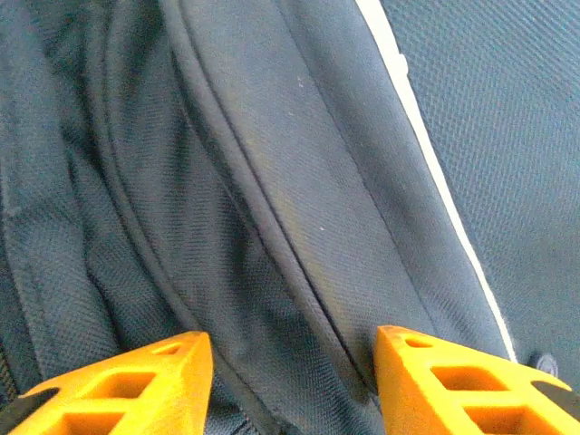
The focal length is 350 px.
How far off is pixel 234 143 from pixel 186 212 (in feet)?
0.097

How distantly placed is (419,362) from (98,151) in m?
0.097

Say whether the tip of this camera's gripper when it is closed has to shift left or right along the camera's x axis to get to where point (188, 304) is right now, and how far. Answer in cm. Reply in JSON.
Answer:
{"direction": "left", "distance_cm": 2.8}

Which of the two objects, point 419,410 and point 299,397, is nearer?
point 419,410

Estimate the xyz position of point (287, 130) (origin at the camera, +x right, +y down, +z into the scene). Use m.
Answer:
(0.000, -0.021, 0.090)

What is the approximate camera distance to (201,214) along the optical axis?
0.101 metres

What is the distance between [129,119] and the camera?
0.098 meters

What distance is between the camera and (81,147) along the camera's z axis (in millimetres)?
99

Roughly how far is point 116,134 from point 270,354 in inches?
3.16

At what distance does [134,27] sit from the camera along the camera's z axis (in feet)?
0.309

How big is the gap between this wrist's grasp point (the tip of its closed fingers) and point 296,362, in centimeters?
2.5

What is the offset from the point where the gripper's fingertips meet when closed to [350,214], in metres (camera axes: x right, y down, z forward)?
(0.017, -0.035, 0.007)

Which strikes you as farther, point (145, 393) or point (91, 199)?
point (91, 199)

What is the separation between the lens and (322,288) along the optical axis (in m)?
0.093

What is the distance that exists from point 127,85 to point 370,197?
76 millimetres

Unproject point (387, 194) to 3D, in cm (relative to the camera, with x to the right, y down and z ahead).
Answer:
(3.0, -0.6, 10.6)

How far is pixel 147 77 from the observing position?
0.316 ft

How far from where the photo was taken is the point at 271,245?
89 millimetres

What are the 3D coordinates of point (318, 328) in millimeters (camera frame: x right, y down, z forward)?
(9, 32, 99)

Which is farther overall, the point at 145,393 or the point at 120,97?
the point at 120,97

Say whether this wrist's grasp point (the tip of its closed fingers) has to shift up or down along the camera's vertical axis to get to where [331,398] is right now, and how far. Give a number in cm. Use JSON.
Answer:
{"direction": "down", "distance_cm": 2.5}

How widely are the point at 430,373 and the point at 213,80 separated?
2.98 inches

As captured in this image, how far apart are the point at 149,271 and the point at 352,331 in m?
0.059

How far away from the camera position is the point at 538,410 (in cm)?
5.5

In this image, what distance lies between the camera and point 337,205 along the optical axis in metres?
0.098
